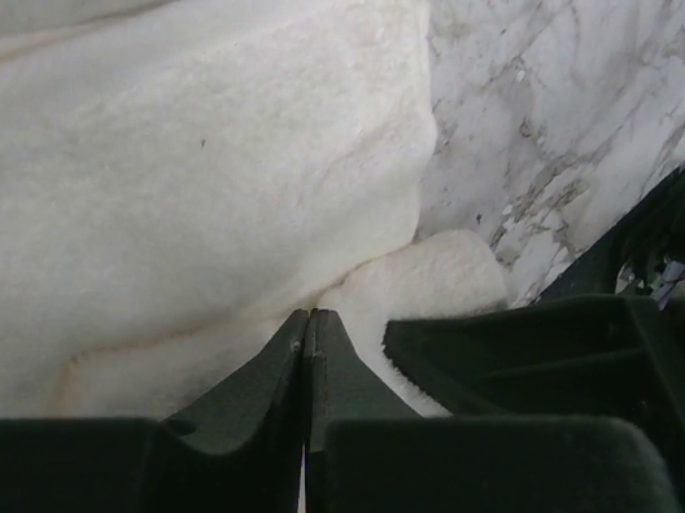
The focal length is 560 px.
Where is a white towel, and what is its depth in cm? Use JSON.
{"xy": [82, 191], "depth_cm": 12.3}
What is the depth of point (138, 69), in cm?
12.0
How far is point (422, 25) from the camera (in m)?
0.18
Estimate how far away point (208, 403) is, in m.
0.08
